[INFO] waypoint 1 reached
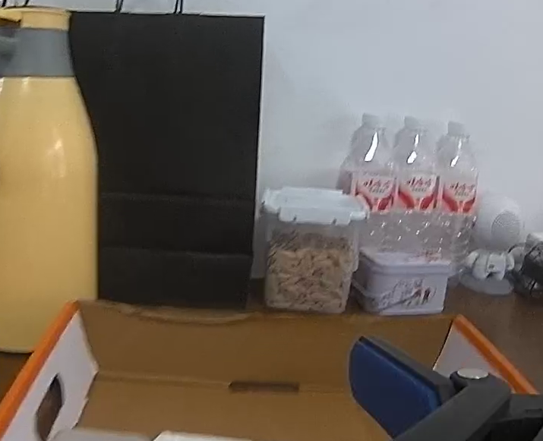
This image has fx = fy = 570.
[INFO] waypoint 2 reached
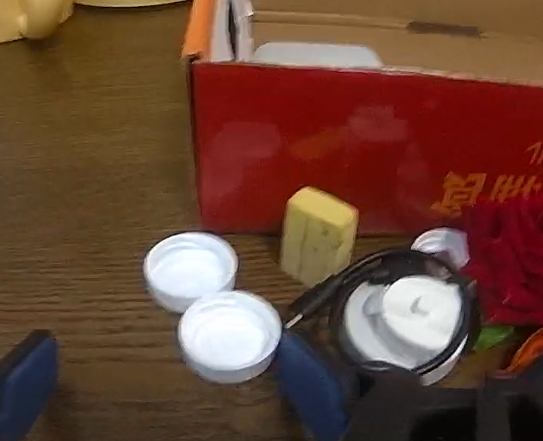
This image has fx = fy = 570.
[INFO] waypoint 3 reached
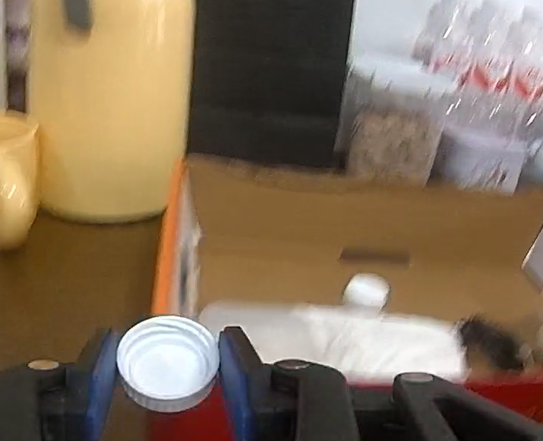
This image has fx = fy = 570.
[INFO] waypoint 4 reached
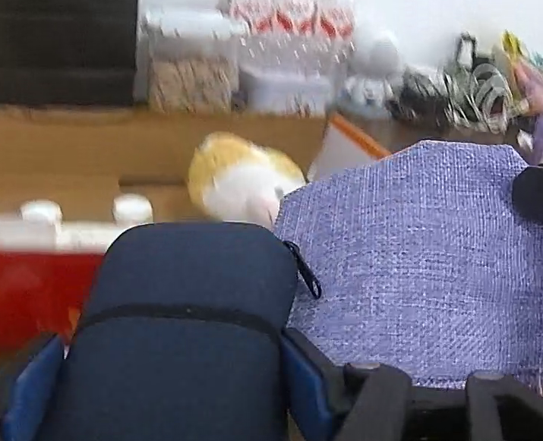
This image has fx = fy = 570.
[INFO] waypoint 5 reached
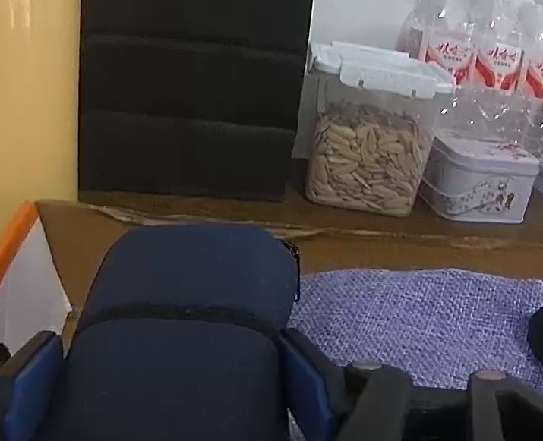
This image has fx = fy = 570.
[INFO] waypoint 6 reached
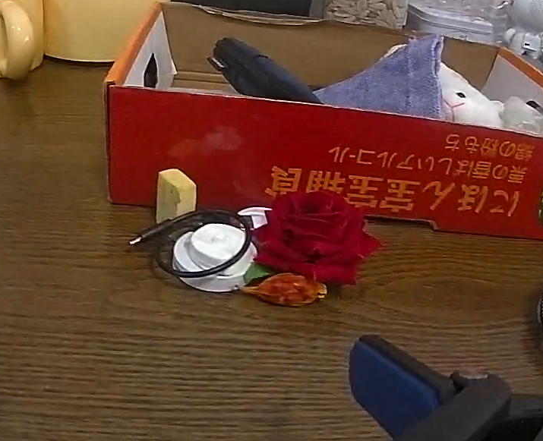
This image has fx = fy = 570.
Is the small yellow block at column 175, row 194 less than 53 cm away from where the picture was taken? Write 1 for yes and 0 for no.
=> 1
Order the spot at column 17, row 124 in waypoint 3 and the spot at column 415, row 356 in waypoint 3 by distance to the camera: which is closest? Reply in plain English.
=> The spot at column 415, row 356 in waypoint 3 is closer to the camera.
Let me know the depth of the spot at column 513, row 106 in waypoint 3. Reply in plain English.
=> I'd estimate 69.6 cm.
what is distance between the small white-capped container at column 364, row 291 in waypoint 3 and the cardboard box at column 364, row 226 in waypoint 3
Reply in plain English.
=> It's about 6.8 cm.
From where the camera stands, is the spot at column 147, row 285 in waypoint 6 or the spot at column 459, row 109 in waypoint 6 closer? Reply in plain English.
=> Going with the spot at column 147, row 285 in waypoint 6.
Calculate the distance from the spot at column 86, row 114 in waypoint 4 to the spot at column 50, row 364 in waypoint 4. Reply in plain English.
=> 35.5 cm or so.
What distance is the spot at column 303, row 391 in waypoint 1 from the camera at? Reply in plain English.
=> Close to 47.0 cm.
